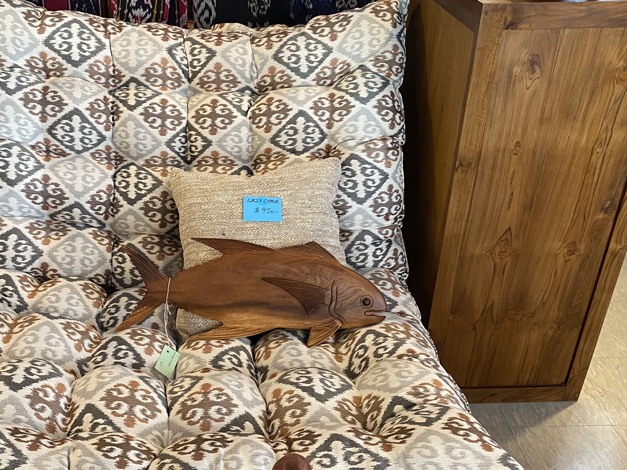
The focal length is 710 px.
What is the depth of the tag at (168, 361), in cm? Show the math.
Endpoints: (175, 348), (162, 374)
Physical span ≈ 6.9 cm
Apparent span = √((175 - 162)² + (374 - 348)²) = 29 px
Depth = focal length × physical span / apparent span = 710 × 6.9 / 29 = 168.9 cm
